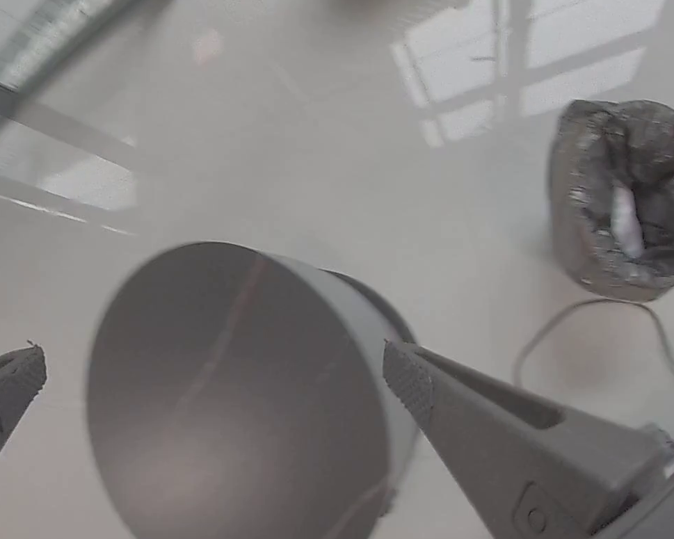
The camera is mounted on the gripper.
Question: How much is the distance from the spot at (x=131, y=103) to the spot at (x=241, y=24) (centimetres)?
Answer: ~51.9 centimetres

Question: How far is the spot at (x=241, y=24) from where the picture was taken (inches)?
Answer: ~36.6 inches

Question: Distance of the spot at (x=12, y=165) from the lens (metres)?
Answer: ~1.371 metres

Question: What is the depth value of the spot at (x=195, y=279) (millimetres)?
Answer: ~467 millimetres

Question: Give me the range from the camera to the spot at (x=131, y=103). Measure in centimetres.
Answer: ~106.7 centimetres

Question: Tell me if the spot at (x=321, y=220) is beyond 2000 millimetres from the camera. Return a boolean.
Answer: False

